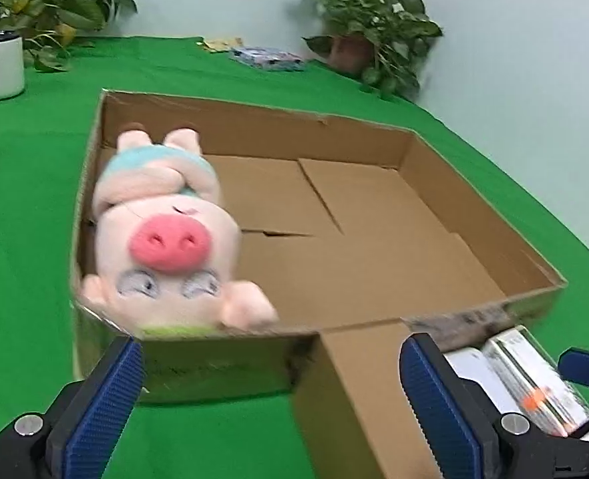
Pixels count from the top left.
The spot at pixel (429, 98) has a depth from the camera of 44.9 inches.
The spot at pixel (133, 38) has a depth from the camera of 41.5 inches.
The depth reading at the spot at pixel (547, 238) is 25.4 inches.
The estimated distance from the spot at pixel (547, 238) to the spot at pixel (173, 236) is 26.7 inches.
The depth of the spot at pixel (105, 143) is 18.2 inches.
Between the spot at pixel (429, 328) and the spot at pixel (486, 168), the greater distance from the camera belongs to the spot at pixel (486, 168).
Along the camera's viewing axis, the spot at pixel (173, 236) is 8.6 inches out.
